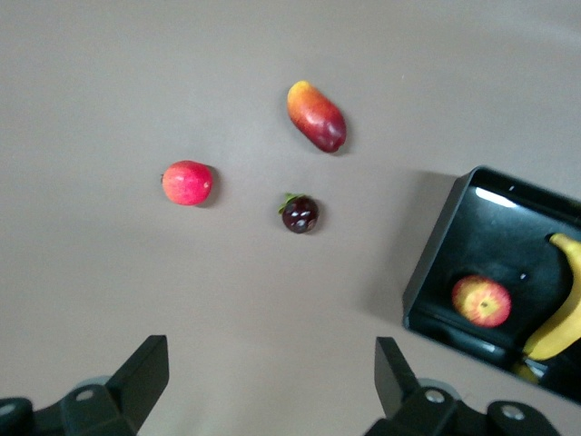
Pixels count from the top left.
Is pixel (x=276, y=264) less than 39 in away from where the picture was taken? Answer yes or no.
Yes
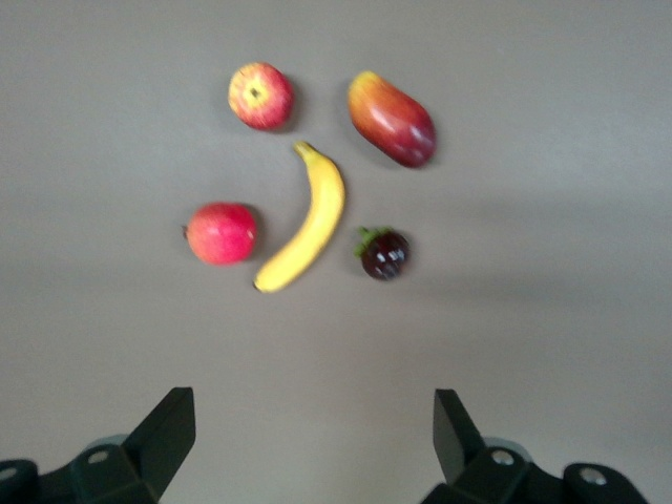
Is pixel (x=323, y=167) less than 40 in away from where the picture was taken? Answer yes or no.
Yes
